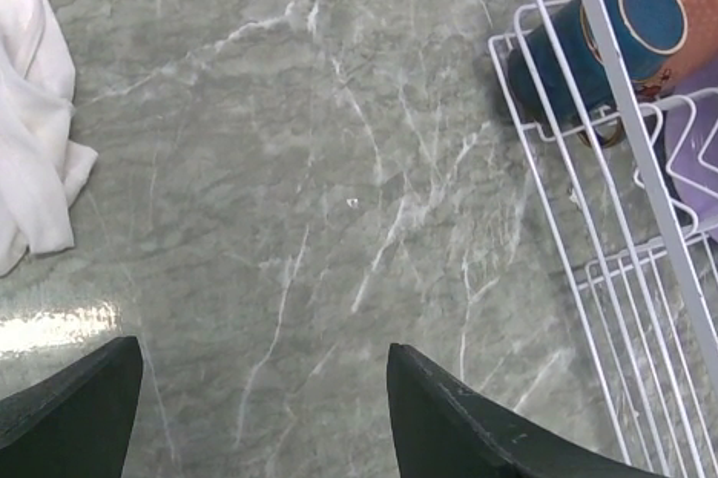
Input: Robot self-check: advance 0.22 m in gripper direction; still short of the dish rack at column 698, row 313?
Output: No
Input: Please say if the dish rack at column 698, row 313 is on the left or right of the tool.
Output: Right
